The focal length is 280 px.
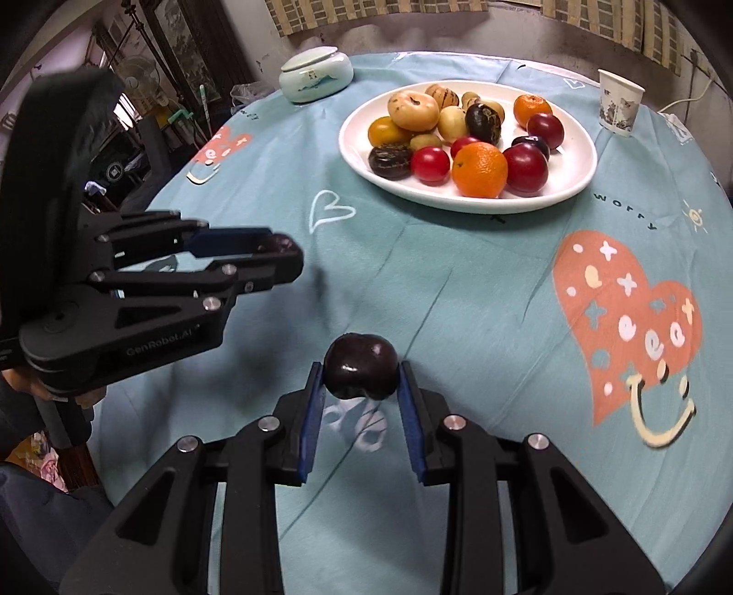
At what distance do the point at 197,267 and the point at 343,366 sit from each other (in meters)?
0.229

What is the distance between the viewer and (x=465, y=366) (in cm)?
15.1

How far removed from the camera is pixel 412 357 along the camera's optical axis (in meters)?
0.162

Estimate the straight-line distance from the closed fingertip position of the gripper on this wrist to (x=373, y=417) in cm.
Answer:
3.9

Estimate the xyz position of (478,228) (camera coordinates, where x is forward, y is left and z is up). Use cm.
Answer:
(19.0, -8.5, 5.2)

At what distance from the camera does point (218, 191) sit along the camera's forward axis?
31.8 cm

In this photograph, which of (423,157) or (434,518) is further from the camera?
(423,157)

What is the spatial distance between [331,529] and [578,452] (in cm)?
14.8

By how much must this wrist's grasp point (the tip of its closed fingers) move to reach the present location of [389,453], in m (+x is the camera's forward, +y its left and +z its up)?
(0.010, -0.014, -0.050)

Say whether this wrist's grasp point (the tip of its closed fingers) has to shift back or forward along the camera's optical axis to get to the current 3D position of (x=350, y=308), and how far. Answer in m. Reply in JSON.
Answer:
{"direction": "forward", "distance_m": 0.059}

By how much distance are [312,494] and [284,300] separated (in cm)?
13.7

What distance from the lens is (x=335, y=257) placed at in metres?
0.210

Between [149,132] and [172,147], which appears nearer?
[149,132]

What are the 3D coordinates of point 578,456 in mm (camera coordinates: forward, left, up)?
(105, -122, -89)

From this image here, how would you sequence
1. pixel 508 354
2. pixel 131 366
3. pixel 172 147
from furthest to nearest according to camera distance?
pixel 172 147, pixel 508 354, pixel 131 366

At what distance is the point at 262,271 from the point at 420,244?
0.377 ft

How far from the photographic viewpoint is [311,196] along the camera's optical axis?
0.251m

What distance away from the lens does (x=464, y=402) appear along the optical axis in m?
0.142

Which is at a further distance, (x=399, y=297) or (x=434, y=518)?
(x=399, y=297)

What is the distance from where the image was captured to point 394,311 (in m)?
0.179

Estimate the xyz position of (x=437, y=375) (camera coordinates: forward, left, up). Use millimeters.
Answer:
(153, -42, -43)

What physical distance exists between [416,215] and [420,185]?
3.1cm

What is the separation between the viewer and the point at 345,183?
251mm

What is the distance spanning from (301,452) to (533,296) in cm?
15.9

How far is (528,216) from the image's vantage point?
0.604 ft

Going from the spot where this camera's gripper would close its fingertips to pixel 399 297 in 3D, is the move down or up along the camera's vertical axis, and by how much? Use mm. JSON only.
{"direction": "up", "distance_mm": 38}

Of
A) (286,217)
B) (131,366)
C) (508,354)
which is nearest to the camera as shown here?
(131,366)
